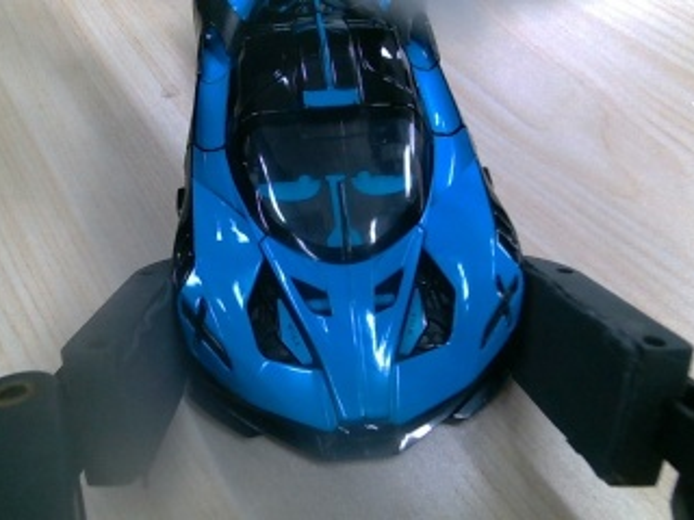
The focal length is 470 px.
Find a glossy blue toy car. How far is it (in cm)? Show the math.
Location: (348, 258)
Opposite edges: (178, 228), (512, 228)
Apparent size = 512 - 178 = 334 px
Real size ≈ 6.0 cm
Distance = focal length × real size / apparent size = 470 × 6.0 / 334 = 8.4 cm
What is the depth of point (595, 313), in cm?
6.8
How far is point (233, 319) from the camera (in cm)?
8.4
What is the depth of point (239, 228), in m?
0.093
